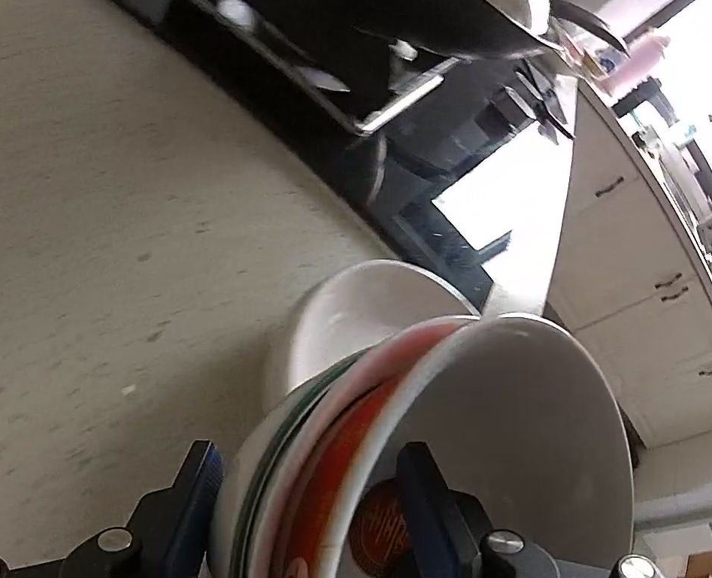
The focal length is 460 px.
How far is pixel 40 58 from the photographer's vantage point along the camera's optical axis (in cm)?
21.1

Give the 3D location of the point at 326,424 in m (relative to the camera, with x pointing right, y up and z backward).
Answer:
(-0.005, -0.026, -0.085)

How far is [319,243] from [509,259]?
19.9 centimetres

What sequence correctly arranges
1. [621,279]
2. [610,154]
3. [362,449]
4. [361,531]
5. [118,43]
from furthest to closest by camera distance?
[621,279] > [610,154] > [118,43] > [361,531] > [362,449]

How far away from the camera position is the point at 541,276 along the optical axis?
1.395ft

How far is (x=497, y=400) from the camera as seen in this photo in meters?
0.13

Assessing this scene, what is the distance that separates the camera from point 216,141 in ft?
0.86

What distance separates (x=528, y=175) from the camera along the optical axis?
50.5 centimetres

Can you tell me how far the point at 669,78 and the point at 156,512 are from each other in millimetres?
2193

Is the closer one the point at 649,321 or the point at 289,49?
the point at 289,49

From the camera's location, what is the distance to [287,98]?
0.31 meters

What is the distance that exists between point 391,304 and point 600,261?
5.376ft

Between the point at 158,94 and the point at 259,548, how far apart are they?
0.874 ft

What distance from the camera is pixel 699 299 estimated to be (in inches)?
56.67

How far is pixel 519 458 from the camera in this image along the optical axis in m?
0.14

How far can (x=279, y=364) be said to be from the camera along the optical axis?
18.2cm

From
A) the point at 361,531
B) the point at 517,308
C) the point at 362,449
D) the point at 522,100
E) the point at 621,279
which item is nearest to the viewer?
the point at 362,449

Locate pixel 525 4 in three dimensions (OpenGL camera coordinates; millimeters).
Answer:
(119, 194, -258)

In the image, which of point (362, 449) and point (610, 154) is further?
point (610, 154)

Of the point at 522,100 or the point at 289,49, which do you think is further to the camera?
the point at 522,100

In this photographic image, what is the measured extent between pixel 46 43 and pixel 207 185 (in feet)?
0.50

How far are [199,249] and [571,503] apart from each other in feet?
0.66

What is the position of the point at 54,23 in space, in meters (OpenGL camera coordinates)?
(-0.194, 0.187, -0.226)
